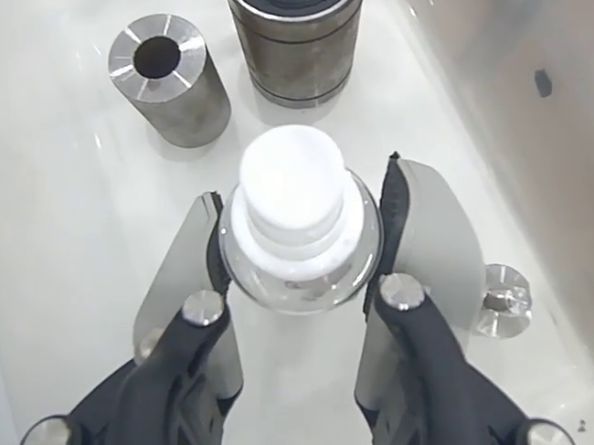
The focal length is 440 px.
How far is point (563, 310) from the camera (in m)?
0.189
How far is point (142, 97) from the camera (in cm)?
15.9
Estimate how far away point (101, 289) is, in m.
0.190
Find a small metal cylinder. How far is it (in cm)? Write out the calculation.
Location: (160, 61)
Opposite edges: (127, 27), (223, 130)
Size in pixels = √((223 − 127)² + (130 − 27)²) = 141 px
Physical size ≈ 5.8 cm
Depth = focal length × physical size ÷ size in pixels = 440 × 5.8 ÷ 141 = 18.1 cm
